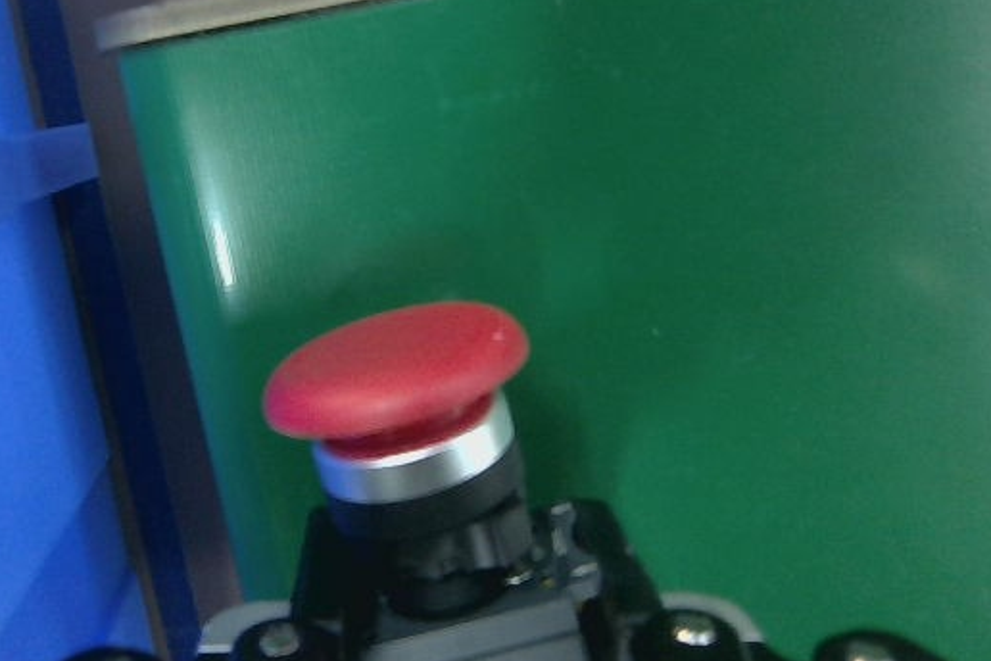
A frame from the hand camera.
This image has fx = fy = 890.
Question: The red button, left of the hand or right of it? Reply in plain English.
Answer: Easy: left.

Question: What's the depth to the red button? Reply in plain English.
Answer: Approximately 13.0 cm.

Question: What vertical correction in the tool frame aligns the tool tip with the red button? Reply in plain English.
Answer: Nudge it 4.1 cm up.

